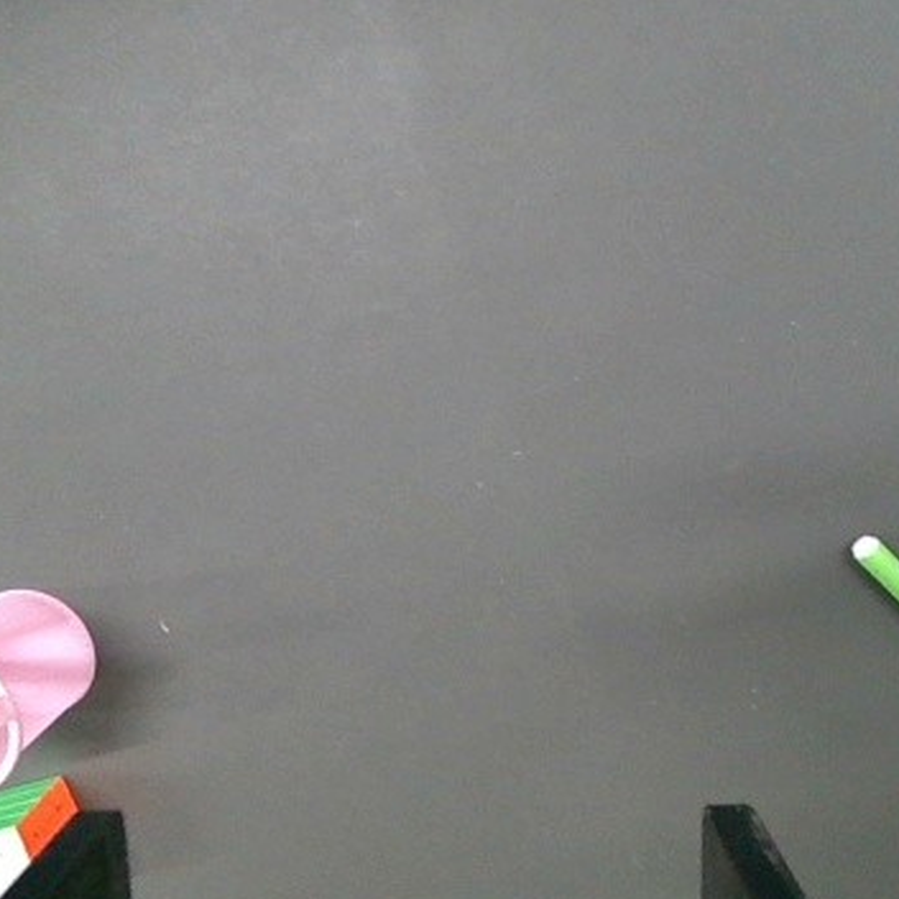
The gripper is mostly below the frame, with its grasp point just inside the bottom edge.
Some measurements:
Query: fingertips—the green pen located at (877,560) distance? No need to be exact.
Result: 44 cm
